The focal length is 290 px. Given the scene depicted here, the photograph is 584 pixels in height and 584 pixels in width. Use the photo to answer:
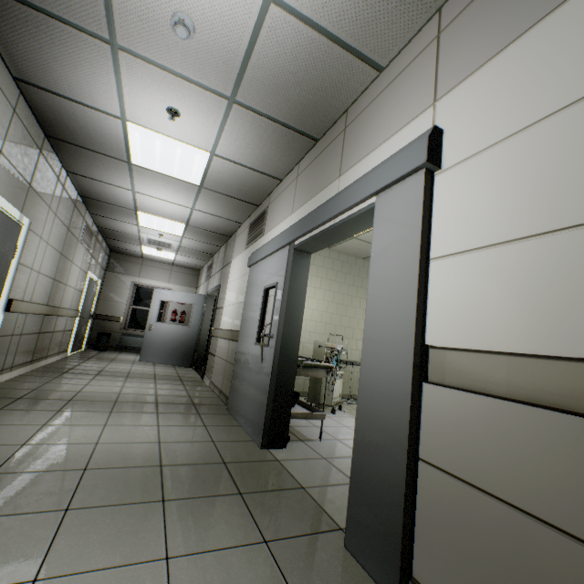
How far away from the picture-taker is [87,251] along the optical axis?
23.2 feet

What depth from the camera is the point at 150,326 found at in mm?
8070

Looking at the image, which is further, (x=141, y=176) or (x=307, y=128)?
(x=141, y=176)

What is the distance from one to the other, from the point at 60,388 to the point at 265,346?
321 centimetres

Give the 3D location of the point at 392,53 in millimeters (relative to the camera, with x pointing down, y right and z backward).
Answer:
(-1788, 755, -2188)

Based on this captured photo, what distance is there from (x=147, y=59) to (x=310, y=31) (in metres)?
1.46

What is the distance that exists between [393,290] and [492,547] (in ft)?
3.70

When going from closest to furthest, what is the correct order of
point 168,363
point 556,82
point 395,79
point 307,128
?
1. point 556,82
2. point 395,79
3. point 307,128
4. point 168,363

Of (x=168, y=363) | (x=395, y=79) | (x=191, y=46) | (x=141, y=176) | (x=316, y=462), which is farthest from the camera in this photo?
(x=168, y=363)

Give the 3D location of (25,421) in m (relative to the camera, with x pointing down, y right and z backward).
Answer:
(1.24, -2.55, -2.79)

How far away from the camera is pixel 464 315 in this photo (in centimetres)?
134

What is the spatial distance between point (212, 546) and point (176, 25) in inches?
131

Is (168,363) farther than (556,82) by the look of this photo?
Yes

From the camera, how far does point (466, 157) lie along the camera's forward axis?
150 centimetres

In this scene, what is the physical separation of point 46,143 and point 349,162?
4157 millimetres

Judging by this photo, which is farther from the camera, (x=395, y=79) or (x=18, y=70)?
(x=18, y=70)

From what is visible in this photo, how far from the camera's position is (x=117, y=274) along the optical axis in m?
10.1

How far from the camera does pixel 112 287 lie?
10.0m

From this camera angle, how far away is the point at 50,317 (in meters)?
5.52

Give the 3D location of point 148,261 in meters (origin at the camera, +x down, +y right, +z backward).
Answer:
(-1.11, -5.20, -10.56)

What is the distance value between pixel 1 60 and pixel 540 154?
435 centimetres

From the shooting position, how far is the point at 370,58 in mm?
2250

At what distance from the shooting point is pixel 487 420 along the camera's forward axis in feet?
3.84
